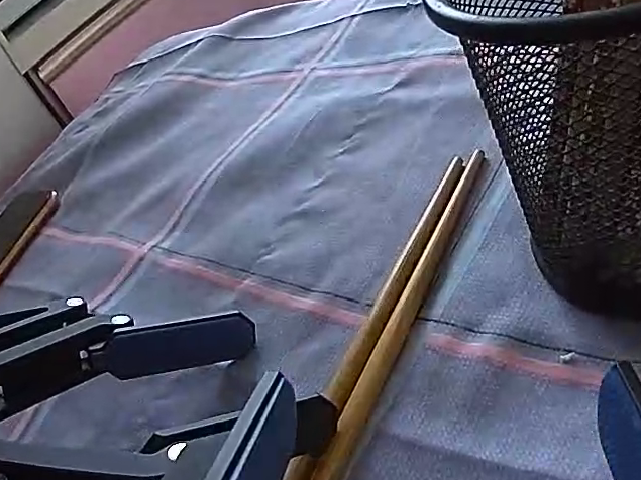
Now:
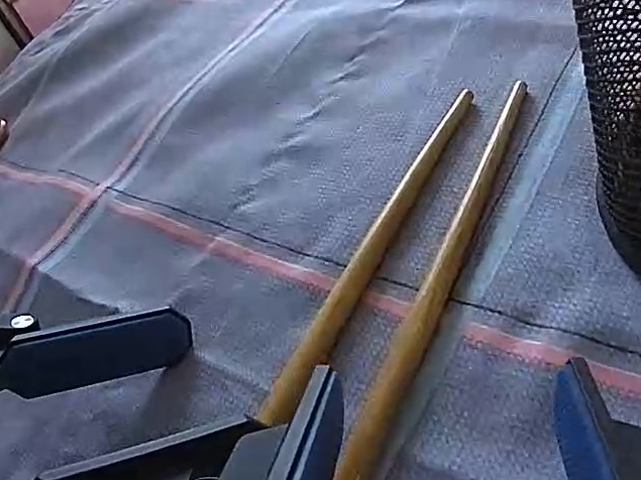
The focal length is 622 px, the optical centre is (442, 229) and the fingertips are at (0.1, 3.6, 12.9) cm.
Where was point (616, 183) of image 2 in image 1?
[531, 221]
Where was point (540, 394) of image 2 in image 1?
[478, 381]
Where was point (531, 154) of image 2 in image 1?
[484, 205]
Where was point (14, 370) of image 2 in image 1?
[115, 357]
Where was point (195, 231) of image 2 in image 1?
[227, 277]
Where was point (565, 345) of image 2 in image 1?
[498, 344]
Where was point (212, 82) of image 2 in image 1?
[238, 159]
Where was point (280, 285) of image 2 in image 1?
[293, 314]
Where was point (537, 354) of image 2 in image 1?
[478, 352]
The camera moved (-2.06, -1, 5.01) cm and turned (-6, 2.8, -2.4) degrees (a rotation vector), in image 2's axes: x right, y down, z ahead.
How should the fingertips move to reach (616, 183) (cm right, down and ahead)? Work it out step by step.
Match in image 1: (531, 221)
Lens distortion: small
Without the rotation = (531, 221) rotated by (6, -2.8, 2.4) degrees = (502, 159)
Disparity in x = 502 - 616 = -114 px
Pixels from centre = 502 - 442 = 60 px
Depth = (focal length * move right - pixels from centre * move ahead) / disparity = (622 * (-2.06) - 60 * 5.01) / (-114) = (-1281.32 - 300.6) / (-114) = -1581.92 / (-114) = 13.9 cm
Right of the camera = (x - centre x) * depth / focal length = (616 - 442) * 13.9 / 622 = 3.9 cm
Down from the camera = (y - centre y) * depth / focal length = (183 - 229) * 13.9 / 622 = -1.0 cm
From the fingertips = (right, down, depth) - fingertips = (3.9, -1.0, 13.9) - (0.1, 3.6, 12.9) = (3.8, -4.6, 1.0) cm
Would the fingertips close on that exact spot? no
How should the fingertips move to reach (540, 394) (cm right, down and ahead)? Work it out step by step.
Match in image 1: (478, 381)
Lens distortion: small
Without the rotation = (478, 381) rotated by (6, -2.8, 2.4) degrees = (442, 314)
Disparity in x = 442 - 540 = -98 px
Pixels from centre = 442 - 442 = 0 px
Depth = (focal length * move right - pixels from centre * move ahead) / disparity = (622 * (-2.06) - 0 * 5.01) / (-98) = (-1281.32 - 0) / (-98) = -1281.32 / (-98) = 13.1 cm
Right of the camera = (x - centre x) * depth / focal length = (540 - 442) * 13.1 / 622 = 2.1 cm
Down from the camera = (y - centre y) * depth / focal length = (394 - 229) * 13.1 / 622 = 3.5 cm
From the fingertips = (right, down, depth) - fingertips = (2.1, 3.5, 13.1) - (0.1, 3.6, 12.9) = (2.0, -0.1, 0.2) cm
Would the fingertips close on that exact spot? maybe
